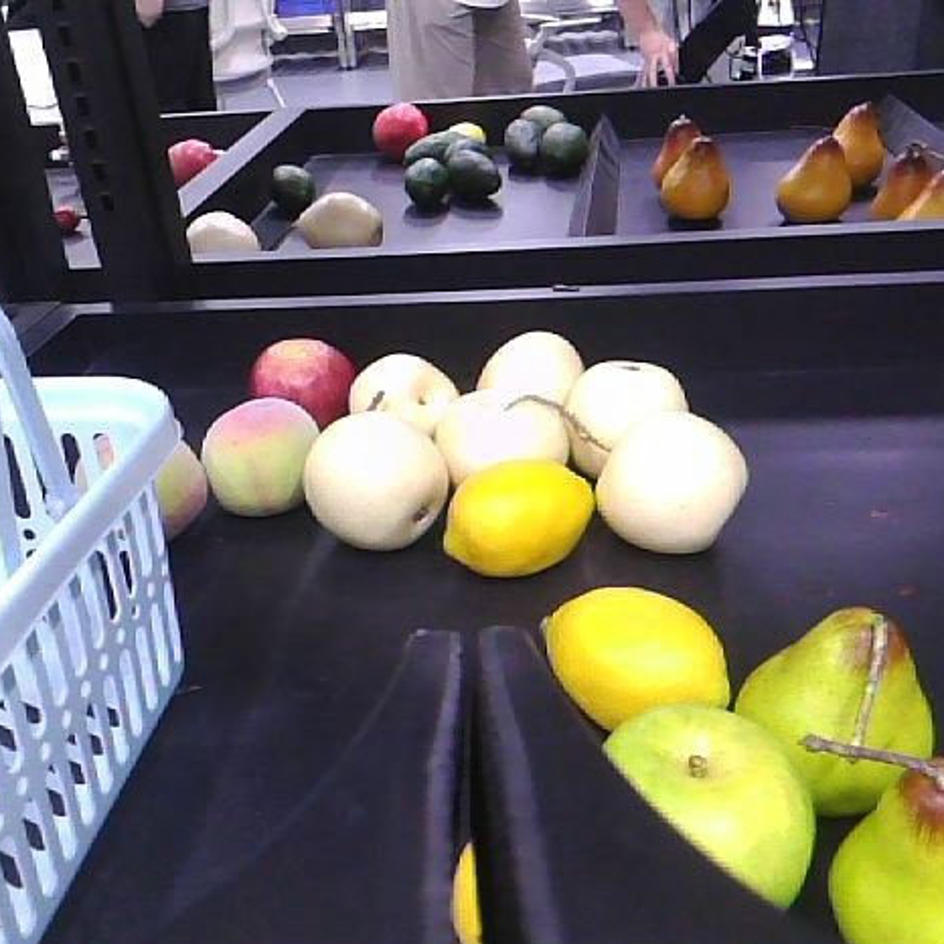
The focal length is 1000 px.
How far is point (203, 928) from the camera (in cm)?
6.2
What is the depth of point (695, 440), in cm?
55.8
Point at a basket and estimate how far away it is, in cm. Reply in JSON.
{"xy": [1, 649], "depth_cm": 32.2}
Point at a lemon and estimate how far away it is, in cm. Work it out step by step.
Location: (521, 511)
Opposite edges: (448, 517), (590, 517)
Apparent size = 590 − 448 = 142 px
Real size ≈ 8.1 cm
Depth = focal length × real size / apparent size = 1000 × 8.1 / 142 = 57.0 cm
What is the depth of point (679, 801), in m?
0.345
